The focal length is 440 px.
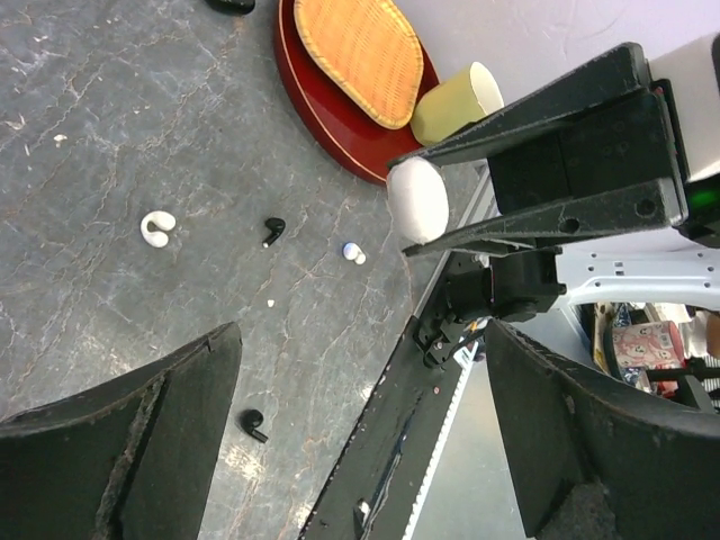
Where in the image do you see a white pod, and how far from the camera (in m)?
[419,200], 0.196 m

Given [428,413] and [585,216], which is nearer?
[585,216]

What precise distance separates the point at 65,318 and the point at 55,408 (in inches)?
10.22

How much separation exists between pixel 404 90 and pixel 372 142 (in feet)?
0.341

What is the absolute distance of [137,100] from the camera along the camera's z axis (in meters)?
0.358

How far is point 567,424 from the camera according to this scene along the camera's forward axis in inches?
3.39

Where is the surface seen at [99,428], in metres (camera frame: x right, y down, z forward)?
(-0.043, 0.025, 0.070)

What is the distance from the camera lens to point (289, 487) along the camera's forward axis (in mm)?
377

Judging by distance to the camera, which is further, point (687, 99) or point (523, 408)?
point (687, 99)

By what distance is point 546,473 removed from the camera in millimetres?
96

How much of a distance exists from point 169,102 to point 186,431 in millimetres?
353

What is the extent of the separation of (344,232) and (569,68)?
42.5cm

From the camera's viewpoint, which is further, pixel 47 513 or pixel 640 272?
pixel 640 272

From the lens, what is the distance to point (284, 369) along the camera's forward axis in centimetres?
40.0

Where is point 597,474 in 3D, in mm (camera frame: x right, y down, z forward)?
(40, 35, 76)

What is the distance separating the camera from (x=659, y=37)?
56.5cm

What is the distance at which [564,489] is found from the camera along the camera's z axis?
0.289ft

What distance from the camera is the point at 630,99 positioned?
20.2 centimetres
